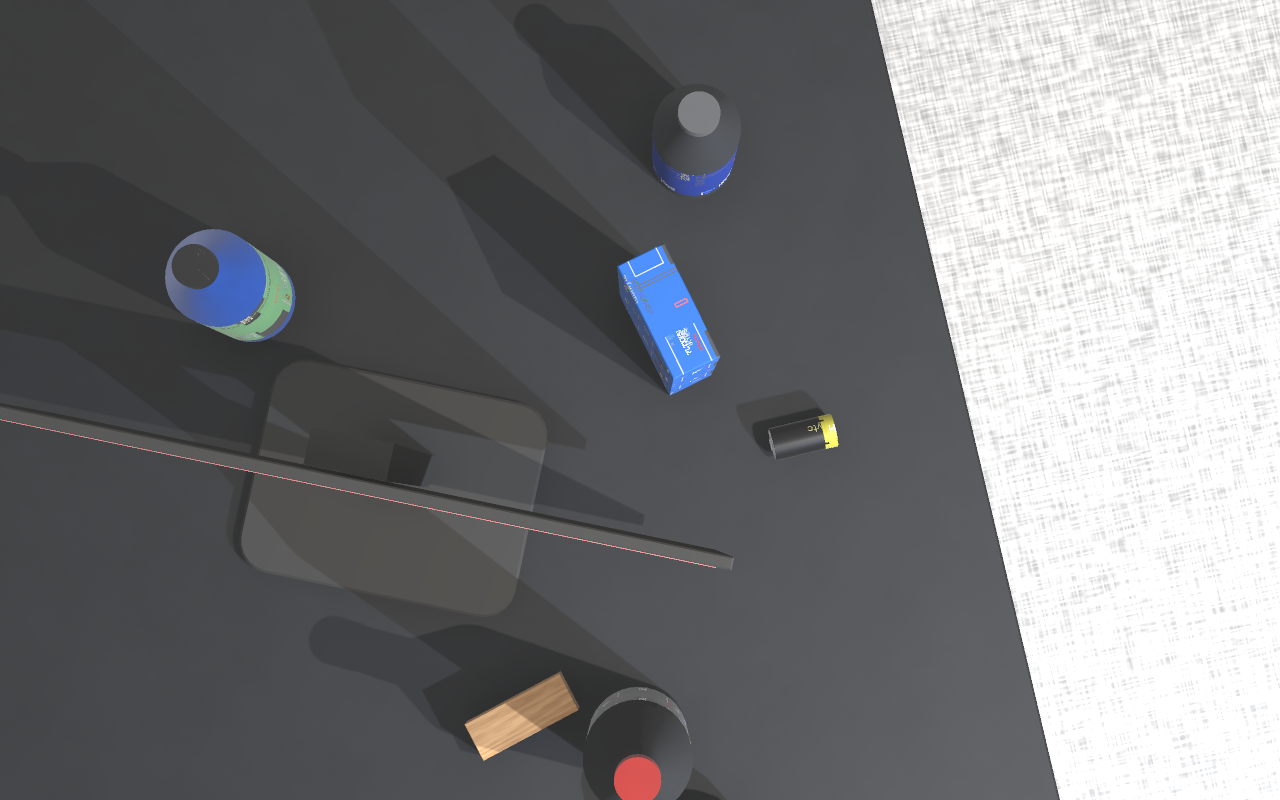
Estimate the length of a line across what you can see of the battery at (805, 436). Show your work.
Real size ≈ 5.2 cm
Edge pixels: (770, 445), (835, 429)
Size in pixels = sqrt((835 - 770)^2 + (445 - 429)^2) = 67 px
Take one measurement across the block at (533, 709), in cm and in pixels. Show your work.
Real size ≈ 8.4 cm
Edge pixels: (473, 741), (570, 690)
Size in pixels = sqrt((570 - 473)^2 + (741 - 690)^2) = 110 px
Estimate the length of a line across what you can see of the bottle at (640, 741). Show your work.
Real size ≈ 7.0 cm
Edge pixels: (586, 741), (689, 741)
Size in pixels = 689 - 586 = 103 px
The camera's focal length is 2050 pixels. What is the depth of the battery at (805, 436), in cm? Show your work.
Distance from the camera = focal length * real size / size in pixels = 2050 * 5.2 / 67 = 159.1 cm
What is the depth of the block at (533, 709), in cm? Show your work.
Distance from the camera = focal length * real size / size in pixels = 2050 * 8.4 / 110 = 156.5 cm
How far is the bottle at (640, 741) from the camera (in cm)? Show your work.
Distance from the camera = focal length * real size / size in pixels = 2050 * 7.0 / 103 = 139.3 cm
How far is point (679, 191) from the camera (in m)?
1.596
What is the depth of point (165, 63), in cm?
162.7
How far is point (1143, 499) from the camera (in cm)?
224.3
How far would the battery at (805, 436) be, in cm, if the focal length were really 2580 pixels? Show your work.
Distance from the camera = focal length * real size / size in pixels = 2580 * 5.2 / 67 = 200.2 cm
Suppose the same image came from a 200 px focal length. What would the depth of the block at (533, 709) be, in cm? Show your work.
Distance from the camera = focal length * real size / size in pixels = 200 * 8.4 / 110 = 15.3 cm
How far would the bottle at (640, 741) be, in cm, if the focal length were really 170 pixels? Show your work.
Distance from the camera = focal length * real size / size in pixels = 170 * 7.0 / 103 = 11.6 cm
